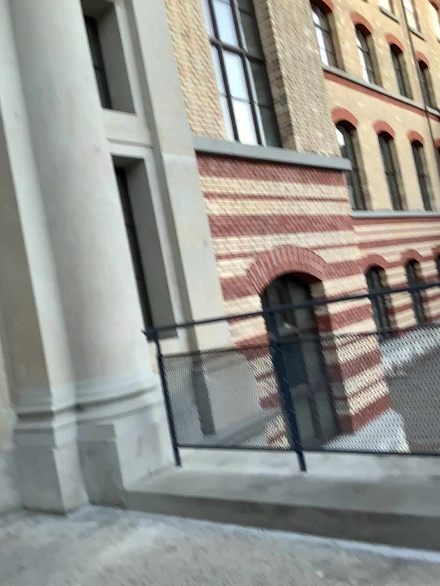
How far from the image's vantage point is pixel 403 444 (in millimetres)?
3017

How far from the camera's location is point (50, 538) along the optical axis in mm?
3490

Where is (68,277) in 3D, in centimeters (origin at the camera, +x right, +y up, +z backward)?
(-115, 12, -422)

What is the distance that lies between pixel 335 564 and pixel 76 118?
11.5 feet

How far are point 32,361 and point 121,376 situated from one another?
707 mm

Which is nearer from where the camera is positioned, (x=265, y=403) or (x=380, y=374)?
(x=380, y=374)

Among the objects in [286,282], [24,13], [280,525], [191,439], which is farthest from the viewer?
[24,13]

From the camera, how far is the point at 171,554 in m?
2.96

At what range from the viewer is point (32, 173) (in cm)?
433

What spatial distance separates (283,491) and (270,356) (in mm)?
802

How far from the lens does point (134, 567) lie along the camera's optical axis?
2.89 meters

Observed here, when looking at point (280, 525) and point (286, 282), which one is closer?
point (280, 525)

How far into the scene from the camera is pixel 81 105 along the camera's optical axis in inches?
169

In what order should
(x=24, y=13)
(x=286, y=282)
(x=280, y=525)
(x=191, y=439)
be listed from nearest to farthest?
1. (x=280, y=525)
2. (x=286, y=282)
3. (x=191, y=439)
4. (x=24, y=13)

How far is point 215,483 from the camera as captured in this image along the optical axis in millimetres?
3437

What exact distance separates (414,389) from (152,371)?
2048mm

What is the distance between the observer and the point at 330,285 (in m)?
3.24

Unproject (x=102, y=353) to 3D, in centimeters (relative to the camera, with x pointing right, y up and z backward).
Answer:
(-89, -46, -423)

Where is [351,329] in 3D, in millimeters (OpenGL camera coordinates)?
(740, -208, -3145)

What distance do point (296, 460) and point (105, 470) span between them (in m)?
1.39

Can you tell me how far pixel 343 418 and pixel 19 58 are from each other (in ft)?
11.8

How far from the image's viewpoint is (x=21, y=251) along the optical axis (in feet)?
14.0
